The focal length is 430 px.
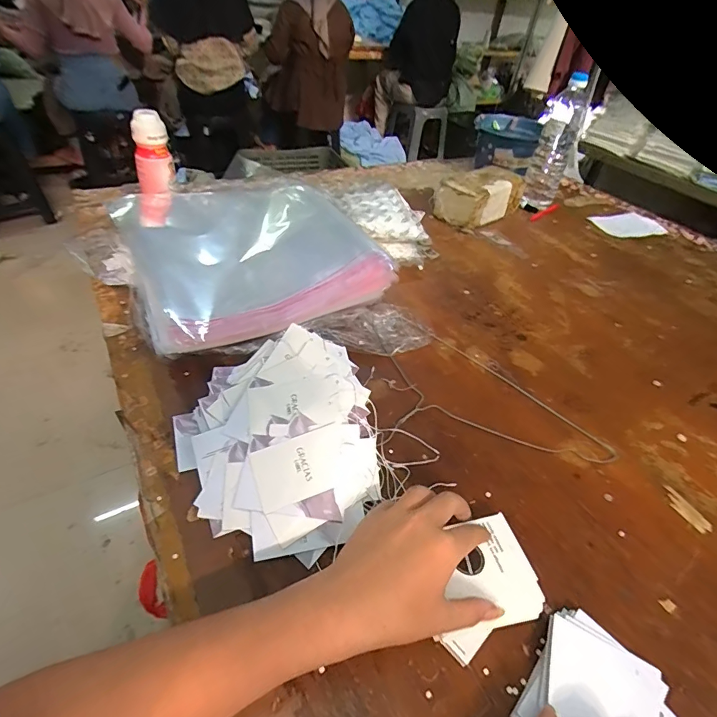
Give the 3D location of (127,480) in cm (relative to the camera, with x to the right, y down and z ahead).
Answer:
(-64.4, 34.0, 118.4)

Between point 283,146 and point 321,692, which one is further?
point 283,146

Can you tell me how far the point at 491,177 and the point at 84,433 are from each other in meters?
1.282

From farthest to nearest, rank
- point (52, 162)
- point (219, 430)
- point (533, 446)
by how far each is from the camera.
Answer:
1. point (52, 162)
2. point (533, 446)
3. point (219, 430)

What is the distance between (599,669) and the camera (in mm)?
315

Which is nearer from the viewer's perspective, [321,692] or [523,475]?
[321,692]

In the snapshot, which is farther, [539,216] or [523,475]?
[539,216]

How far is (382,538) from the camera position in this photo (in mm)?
303

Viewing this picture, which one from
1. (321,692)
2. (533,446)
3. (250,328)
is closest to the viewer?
(321,692)

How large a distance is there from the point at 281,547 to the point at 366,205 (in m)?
0.583

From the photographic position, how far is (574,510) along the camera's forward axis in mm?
433

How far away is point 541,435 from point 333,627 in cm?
34.7

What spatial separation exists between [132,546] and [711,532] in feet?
3.674

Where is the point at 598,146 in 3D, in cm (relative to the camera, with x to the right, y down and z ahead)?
(118.7, -105.1, 210.8)

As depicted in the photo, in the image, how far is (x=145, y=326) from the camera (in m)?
0.547

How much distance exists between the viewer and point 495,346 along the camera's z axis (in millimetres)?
624

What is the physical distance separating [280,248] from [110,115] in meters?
1.718

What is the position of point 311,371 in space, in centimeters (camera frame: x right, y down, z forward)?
(-5.2, 1.5, 47.3)

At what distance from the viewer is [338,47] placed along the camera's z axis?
2107mm

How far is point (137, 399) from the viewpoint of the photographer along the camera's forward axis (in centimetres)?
47.7

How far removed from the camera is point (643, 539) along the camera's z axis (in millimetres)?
416

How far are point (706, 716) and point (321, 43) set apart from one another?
251.6cm

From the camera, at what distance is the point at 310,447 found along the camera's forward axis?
1.348 ft
